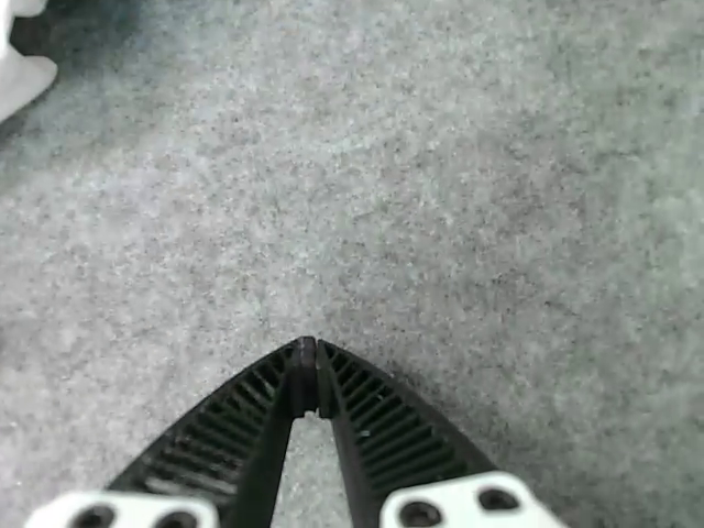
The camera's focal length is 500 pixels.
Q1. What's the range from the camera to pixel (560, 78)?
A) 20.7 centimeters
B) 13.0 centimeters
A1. B

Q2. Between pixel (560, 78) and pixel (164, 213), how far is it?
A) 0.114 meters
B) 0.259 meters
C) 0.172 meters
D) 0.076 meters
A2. A

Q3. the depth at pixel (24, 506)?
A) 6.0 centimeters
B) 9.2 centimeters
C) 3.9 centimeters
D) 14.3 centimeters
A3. D

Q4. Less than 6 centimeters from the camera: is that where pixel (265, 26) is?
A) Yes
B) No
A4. B

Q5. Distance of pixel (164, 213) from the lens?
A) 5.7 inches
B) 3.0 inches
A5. A

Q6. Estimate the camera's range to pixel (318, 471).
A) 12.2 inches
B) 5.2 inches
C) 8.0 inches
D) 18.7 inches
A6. B

